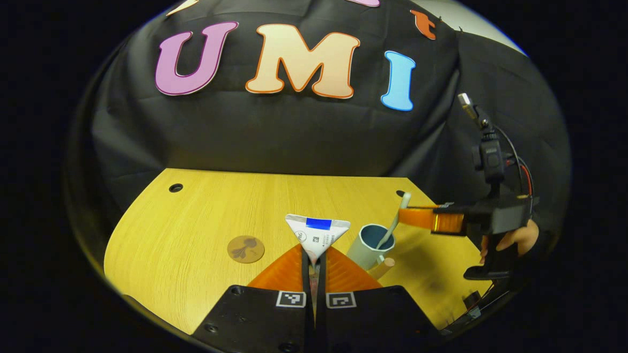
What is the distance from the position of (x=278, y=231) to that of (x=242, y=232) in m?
0.088

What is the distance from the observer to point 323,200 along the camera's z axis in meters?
0.533

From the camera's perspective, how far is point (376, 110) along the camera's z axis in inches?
21.93

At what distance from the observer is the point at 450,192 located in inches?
26.46

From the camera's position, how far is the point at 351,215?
48.4 centimetres

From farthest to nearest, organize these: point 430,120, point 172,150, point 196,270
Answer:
point 430,120 → point 172,150 → point 196,270

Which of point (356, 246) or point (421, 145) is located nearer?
point (356, 246)

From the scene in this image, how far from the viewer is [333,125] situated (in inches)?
22.40

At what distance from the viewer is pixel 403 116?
1.895 feet

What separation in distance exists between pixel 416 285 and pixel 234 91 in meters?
0.775

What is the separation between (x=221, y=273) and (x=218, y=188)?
31.9 cm

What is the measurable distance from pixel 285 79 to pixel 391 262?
58.1 centimetres

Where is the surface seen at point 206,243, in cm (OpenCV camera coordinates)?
(-24.4, 17.4, 30.4)

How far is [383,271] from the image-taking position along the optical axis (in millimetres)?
245

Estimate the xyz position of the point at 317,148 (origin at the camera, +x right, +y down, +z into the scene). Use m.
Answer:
(0.014, -0.117, 0.611)

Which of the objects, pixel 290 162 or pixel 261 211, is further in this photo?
pixel 290 162

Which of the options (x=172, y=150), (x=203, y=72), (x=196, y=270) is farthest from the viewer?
(x=172, y=150)

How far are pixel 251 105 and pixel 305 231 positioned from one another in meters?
0.484

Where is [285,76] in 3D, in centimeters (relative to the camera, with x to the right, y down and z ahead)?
(-8.7, -34.0, 43.0)

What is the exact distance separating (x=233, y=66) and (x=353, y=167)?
614 millimetres

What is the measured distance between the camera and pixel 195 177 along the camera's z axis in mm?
508

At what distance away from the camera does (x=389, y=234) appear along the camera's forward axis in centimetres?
27.7

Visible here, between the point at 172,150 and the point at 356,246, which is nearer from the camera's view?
the point at 356,246
